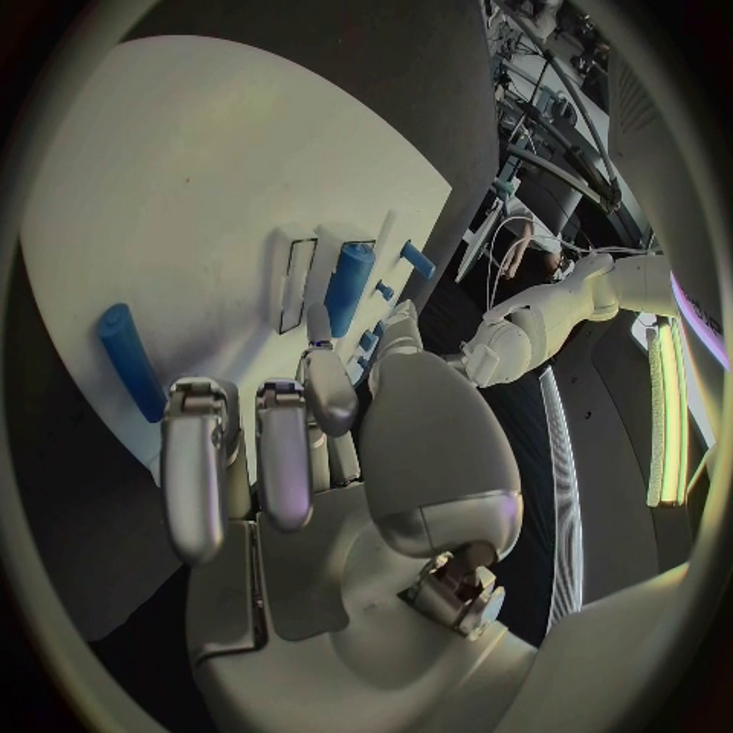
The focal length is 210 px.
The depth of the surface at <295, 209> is 9.5 cm.
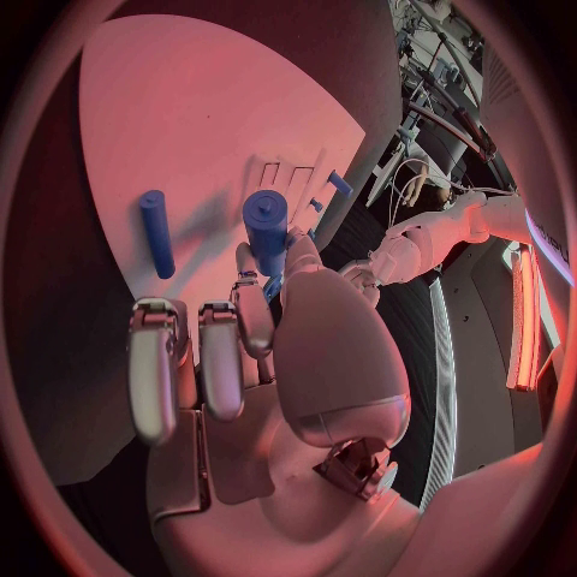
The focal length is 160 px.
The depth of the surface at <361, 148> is 28.8 cm.
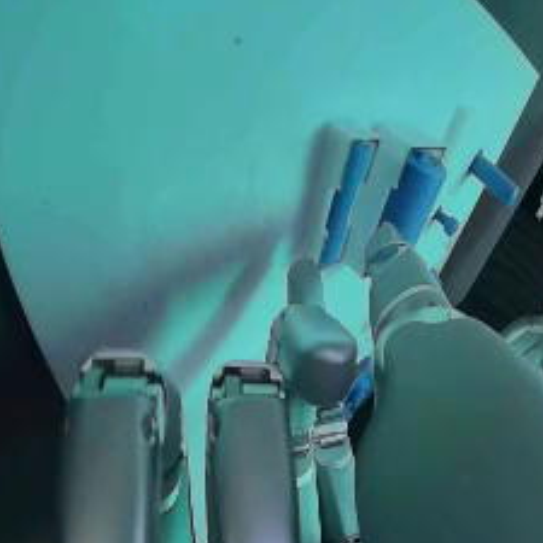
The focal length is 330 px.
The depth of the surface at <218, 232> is 12.2 cm.
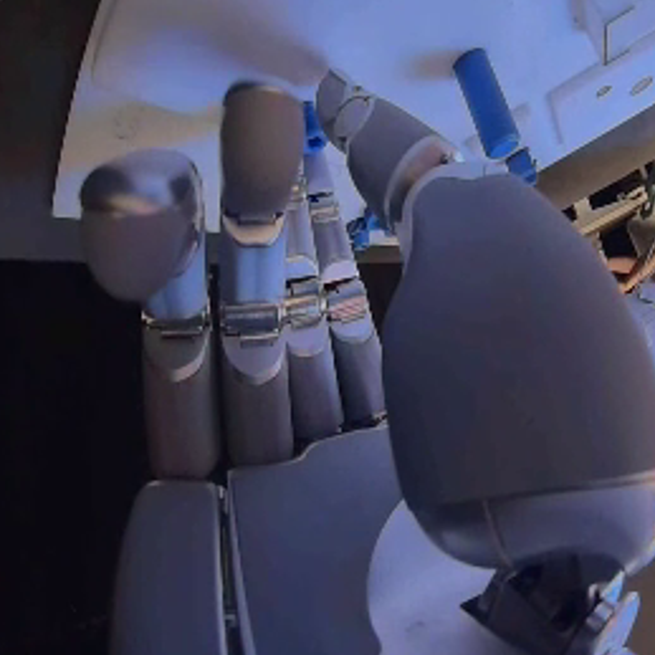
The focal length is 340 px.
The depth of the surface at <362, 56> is 11.8 cm.
